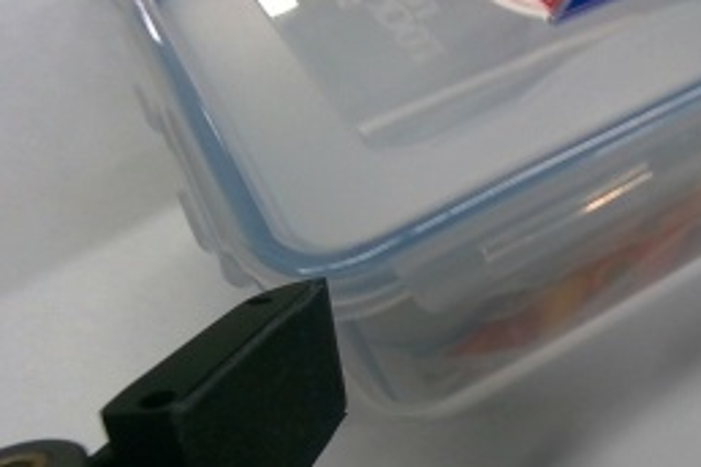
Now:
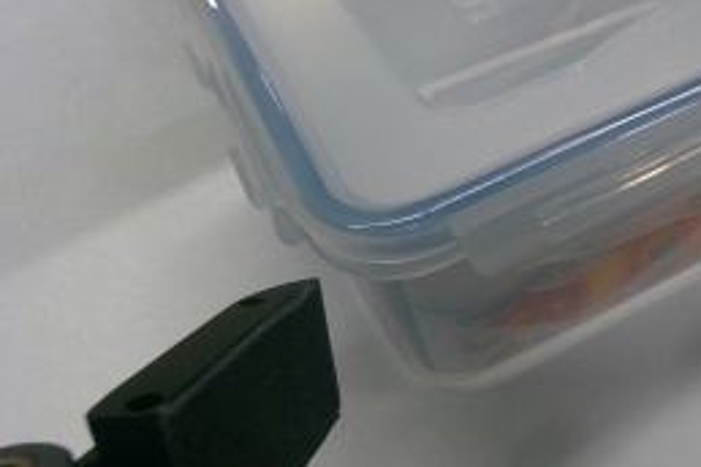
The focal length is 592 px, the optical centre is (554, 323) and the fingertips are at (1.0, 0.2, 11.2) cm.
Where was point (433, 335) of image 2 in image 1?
[391, 369]
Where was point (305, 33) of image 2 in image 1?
[249, 73]
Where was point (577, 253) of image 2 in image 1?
[525, 284]
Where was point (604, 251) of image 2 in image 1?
[555, 278]
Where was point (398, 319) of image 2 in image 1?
[357, 354]
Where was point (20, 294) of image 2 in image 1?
out of view
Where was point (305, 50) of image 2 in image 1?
[249, 90]
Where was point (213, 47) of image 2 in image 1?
[158, 88]
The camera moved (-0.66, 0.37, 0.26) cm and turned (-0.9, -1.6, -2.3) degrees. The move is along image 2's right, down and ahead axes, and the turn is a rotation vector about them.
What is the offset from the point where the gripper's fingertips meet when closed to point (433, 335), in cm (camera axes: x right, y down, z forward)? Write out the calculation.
Match in image 1: (391, 369)
Lens distortion: small
With the camera's turn undone = (391, 369) rotated by (0.9, 1.6, 2.3) degrees = (407, 353)
Shift in x = 407 - 433 = -26 px
Pixels from centre = 407 - 554 = -147 px
Depth = (focal length · move right - pixels from centre · move ahead) / shift = (592 · (-0.66) - (-147) · 0.26) / (-26) = (-390.72 - (-38.22)) / (-26) = -352.5 / (-26) = 13.6 cm
Right of the camera = (x - centre x) · depth / focal length = (433 - 554) · 13.6 / 592 = -2.8 cm
Down from the camera = (y - centre y) · depth / focal length = (335 - 323) · 13.6 / 592 = 0.3 cm
From the fingertips = (right, down, depth) - fingertips = (-2.8, 0.3, 13.6) - (1.0, 0.2, 11.2) = (-3.8, 0.1, 2.4) cm
If I closed now, would that point be between the fingertips? no
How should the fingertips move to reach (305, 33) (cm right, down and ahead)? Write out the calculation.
Match in image 1: (249, 73)
Lens distortion: small
With the camera's turn undone = (249, 73) rotated by (0.9, 1.6, 2.3) degrees = (278, 54)
Shift in x = 278 - 305 = -27 px
Pixels from centre = 278 - 554 = -276 px
Depth = (focal length · move right - pixels from centre · move ahead) / shift = (592 · (-0.66) - (-276) · 0.26) / (-27) = (-390.72 - (-71.76)) / (-27) = -318.96 / (-27) = 11.8 cm
Right of the camera = (x - centre x) · depth / focal length = (305 - 554) · 11.8 / 592 = -5.0 cm
Down from the camera = (y - centre y) · depth / focal length = (33 - 323) · 11.8 / 592 = -5.8 cm
From the fingertips = (right, down, depth) - fingertips = (-5.0, -5.8, 11.8) - (1.0, 0.2, 11.2) = (-6.0, -6.0, 0.6) cm
If I closed now, would that point be between the fingertips? no
